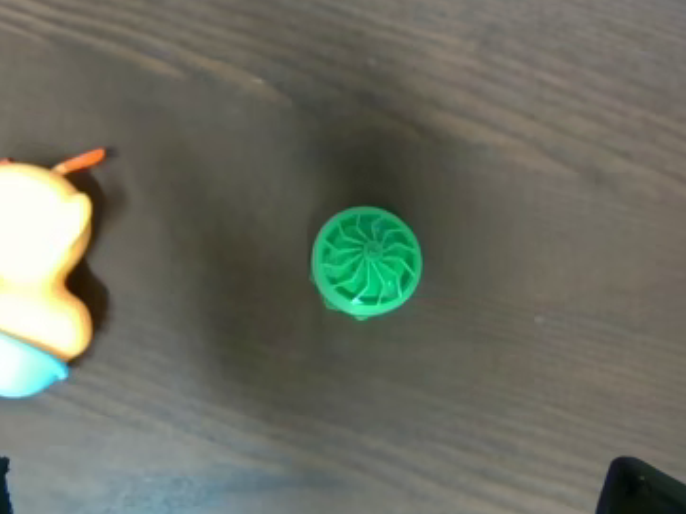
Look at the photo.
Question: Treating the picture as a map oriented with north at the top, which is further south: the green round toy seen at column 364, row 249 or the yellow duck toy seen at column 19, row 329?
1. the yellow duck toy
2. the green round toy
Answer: 1

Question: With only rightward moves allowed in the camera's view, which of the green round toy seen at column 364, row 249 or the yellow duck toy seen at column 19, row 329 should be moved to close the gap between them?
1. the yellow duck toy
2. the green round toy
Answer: 1

